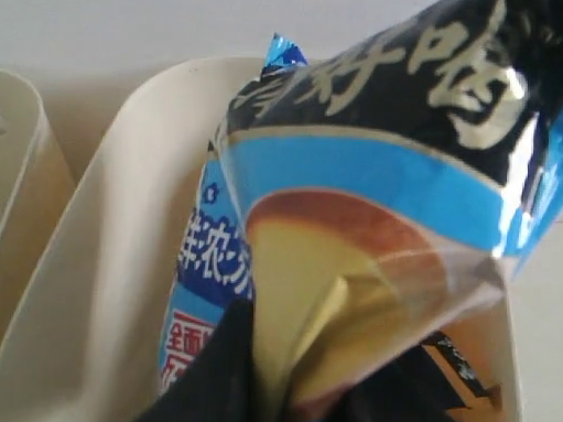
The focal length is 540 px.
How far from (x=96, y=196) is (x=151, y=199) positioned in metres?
0.049

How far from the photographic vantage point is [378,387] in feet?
0.265

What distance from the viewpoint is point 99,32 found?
29.5cm

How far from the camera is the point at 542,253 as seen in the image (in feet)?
1.207

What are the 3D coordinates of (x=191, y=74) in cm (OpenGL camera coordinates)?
(-4.9, 7.4, -29.3)

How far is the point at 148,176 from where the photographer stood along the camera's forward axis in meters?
0.296

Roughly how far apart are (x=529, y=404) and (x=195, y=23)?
279 millimetres

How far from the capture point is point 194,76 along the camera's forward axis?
0.967ft

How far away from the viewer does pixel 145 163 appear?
11.50 inches

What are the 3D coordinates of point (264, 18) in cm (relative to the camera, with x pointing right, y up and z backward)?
(-0.8, 9.9, -27.7)

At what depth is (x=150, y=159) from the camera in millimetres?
295

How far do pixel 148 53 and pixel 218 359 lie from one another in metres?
0.251

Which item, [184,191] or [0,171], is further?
[0,171]

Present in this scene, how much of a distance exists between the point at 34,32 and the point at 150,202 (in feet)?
0.368

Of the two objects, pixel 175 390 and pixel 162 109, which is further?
pixel 162 109

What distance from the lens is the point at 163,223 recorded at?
1.014 feet

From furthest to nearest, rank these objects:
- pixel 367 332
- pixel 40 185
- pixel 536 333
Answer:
pixel 536 333 > pixel 40 185 > pixel 367 332
